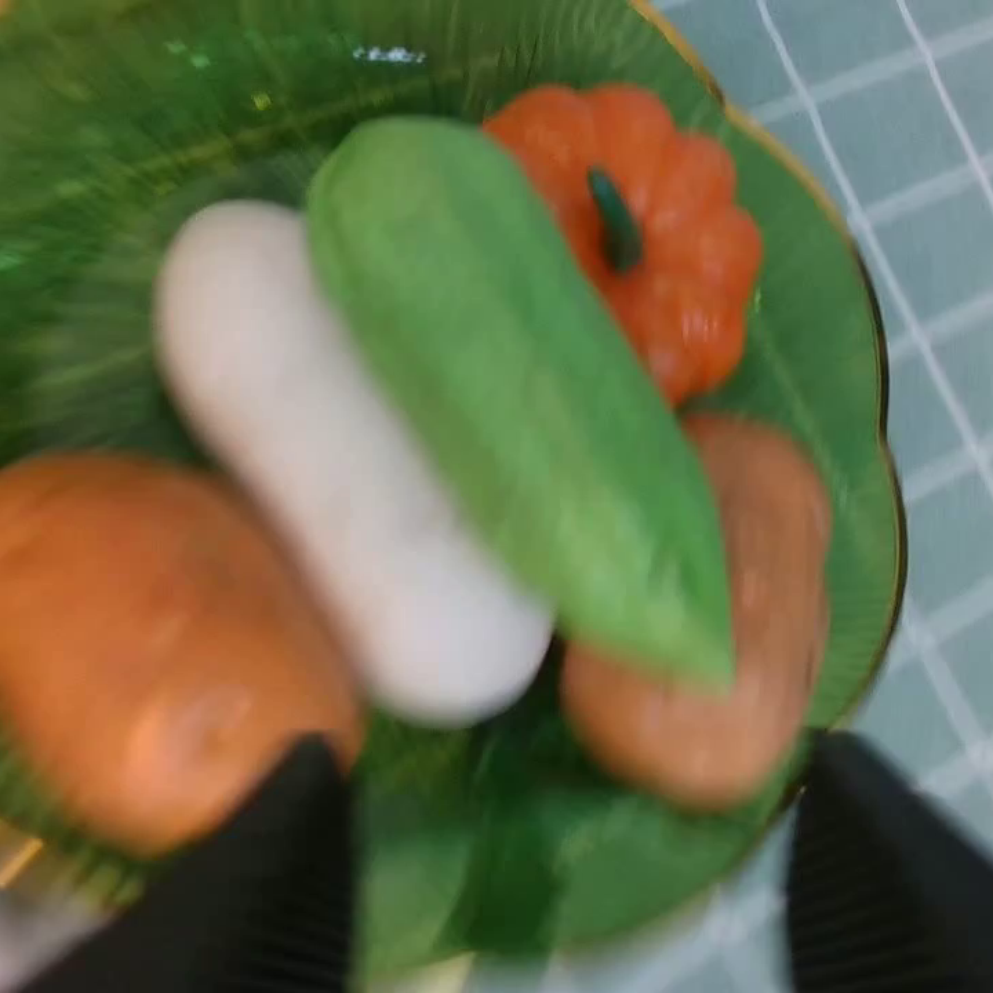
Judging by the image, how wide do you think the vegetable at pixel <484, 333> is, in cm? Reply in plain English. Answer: The vegetable at pixel <484, 333> is roughly 4.3 cm across.
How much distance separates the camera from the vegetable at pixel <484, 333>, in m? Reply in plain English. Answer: In this image, the depth of the vegetable at pixel <484, 333> is roughly 0.228 m.
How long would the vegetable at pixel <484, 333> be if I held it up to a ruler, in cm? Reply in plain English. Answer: The physical length of the vegetable at pixel <484, 333> comes to roughly 12.3 cm.
